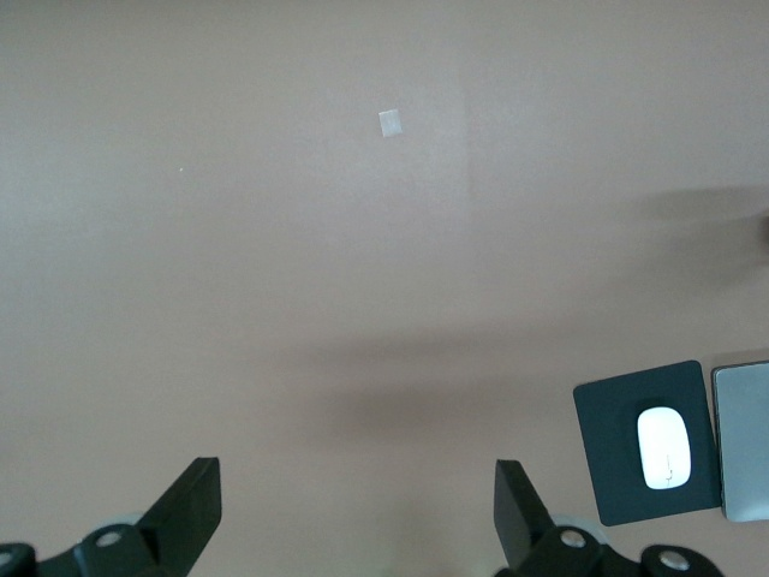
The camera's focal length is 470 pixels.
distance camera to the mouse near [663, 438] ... 23.1 inches
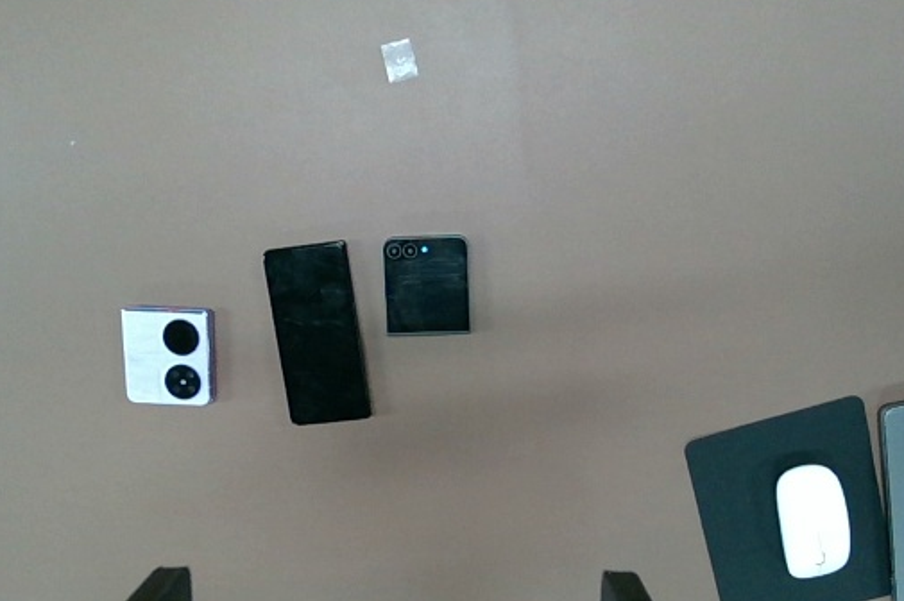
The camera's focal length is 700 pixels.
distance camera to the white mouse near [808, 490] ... 24.1 inches
